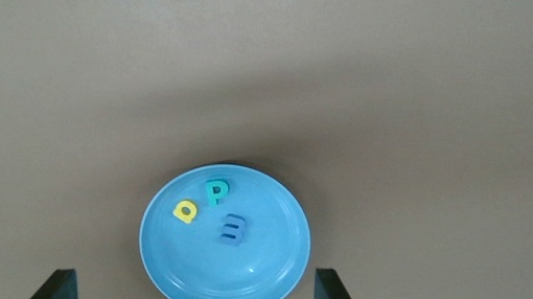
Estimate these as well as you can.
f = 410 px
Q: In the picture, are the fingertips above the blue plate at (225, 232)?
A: no
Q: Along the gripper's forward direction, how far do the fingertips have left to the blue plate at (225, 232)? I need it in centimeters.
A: 30.8
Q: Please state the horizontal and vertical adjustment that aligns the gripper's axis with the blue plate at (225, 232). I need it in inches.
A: right 0.5, then down 3.6
